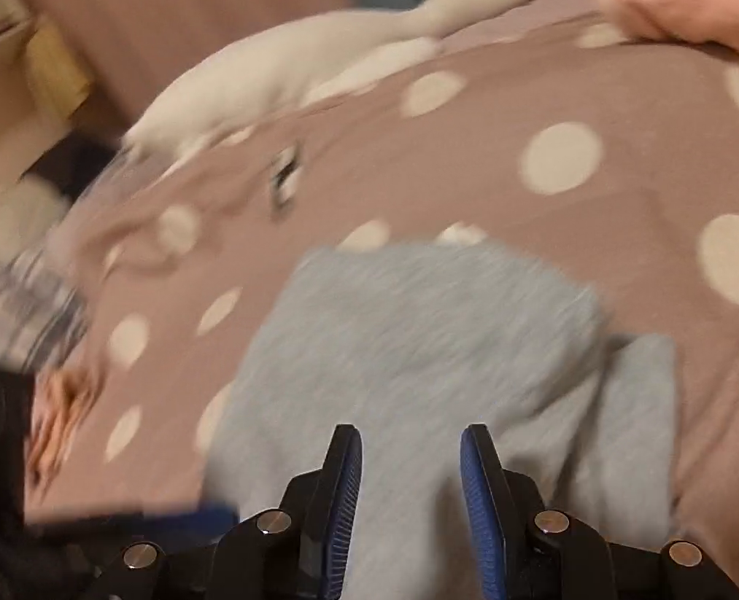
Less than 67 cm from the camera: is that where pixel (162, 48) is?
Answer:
No.
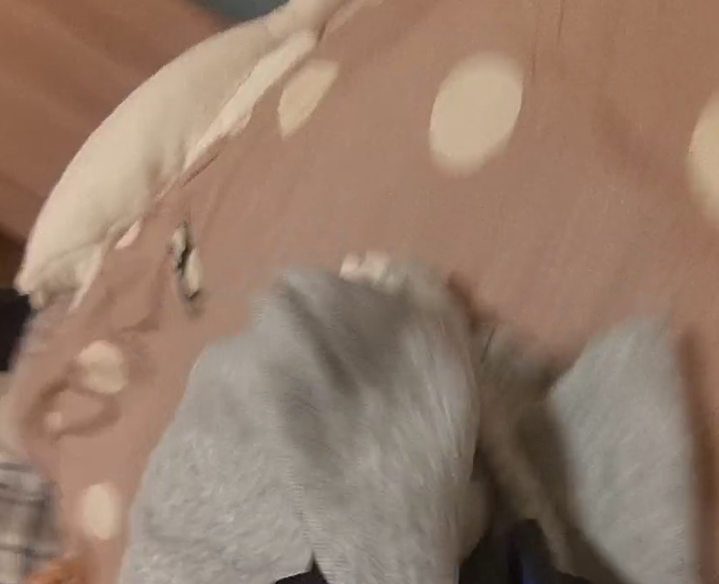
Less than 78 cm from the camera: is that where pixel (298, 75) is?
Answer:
Yes.
